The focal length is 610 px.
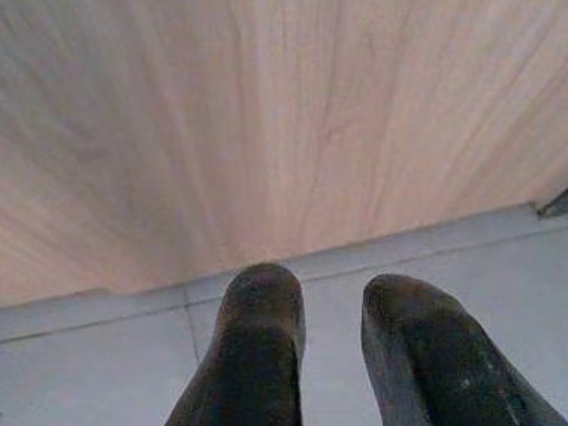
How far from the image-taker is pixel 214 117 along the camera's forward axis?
12.85 inches

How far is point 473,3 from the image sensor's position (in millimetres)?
281

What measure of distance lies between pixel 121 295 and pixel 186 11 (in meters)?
0.482

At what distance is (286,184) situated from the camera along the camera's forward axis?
0.444m

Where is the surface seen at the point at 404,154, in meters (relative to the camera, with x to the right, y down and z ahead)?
(0.087, -0.041, 0.442)

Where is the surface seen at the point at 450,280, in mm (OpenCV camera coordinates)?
(188, 77, 681)

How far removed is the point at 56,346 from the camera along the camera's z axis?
65.2 cm

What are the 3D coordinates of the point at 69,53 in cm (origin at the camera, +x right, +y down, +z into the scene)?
(-8.7, -6.5, 24.8)

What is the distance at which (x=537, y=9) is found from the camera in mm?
298

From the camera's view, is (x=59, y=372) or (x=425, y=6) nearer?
(x=425, y=6)

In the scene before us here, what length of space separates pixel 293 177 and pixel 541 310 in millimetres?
405

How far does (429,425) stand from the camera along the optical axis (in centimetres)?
6.4

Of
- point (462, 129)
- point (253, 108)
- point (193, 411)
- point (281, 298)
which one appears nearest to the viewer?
point (193, 411)

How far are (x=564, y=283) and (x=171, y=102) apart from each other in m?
0.561

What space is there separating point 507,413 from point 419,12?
0.245 meters

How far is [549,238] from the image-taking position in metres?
0.707

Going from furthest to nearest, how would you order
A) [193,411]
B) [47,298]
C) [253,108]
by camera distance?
[47,298] > [253,108] > [193,411]

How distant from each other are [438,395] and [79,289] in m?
0.602

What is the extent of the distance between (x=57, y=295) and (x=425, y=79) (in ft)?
1.502

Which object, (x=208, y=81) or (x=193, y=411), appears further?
(x=208, y=81)

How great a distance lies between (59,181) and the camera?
1.172 feet

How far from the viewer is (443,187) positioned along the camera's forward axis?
539 mm

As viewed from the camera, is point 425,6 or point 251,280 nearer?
point 251,280
